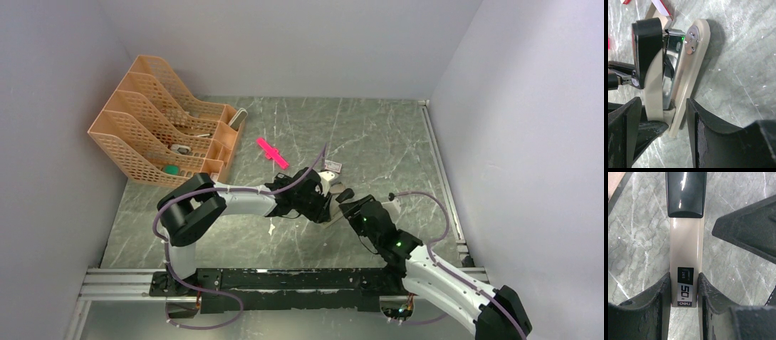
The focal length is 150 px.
The real-world distance between the black-and-silver stick located at (614, 75) and the stapler located at (658, 70) is approximately 11.0 cm.
From the lens, the stapler located at (658, 70) is about 14.4 cm away.
The photo places the black-and-silver stick located at (614, 75) at a depth of 21.5 cm.
Between the point at (636, 149) and the point at (684, 118), the one that lies farther from the camera is the point at (684, 118).
Seen from the camera, the point at (699, 29) lies at a depth of 14.8 cm.
From the viewpoint of this photo, the point at (707, 26) is 14.7 cm away.
Along the camera's viewing axis, the point at (711, 147) is 6.1 cm out.
